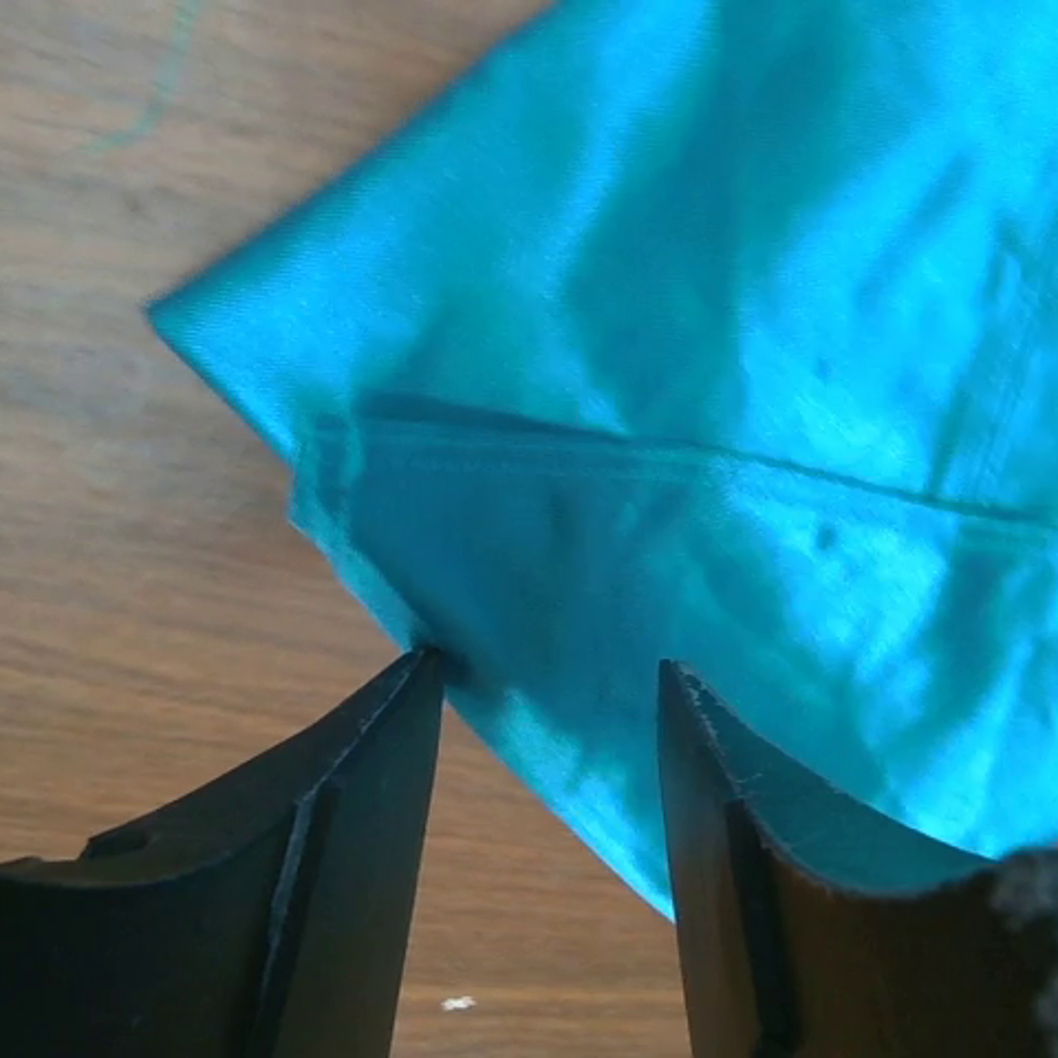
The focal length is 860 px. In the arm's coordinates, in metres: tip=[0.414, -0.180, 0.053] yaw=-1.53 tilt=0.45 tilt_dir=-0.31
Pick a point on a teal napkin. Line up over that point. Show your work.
Teal napkin: at (807, 351)
Going straight down, the gripper lands at: (531, 612)
Offset right in the picture ≈ 0.054 m
Offset up in the picture ≈ 0.049 m
Picture right, in the arm's axes = (cos(yaw), sin(yaw)) = (cos(-1.53), sin(-1.53)) = (0.041, -0.999)
Picture up, in the arm's axes = (-sin(yaw), cos(yaw)) = (0.999, 0.041)
Move = offset right · picture right + offset up · picture up = 0.054 · (0.041, -0.999) + 0.049 · (0.999, 0.041) = (0.051, -0.052) m
Goal = tip + move = (0.414, -0.180) + (0.051, -0.052) = (0.465, -0.232) m
Distance to move = √(0.051² + (-0.052)²) = 0.073 m
Lined up before the move (within 0.02 m)? 0.073 ≥ 0.02, so no
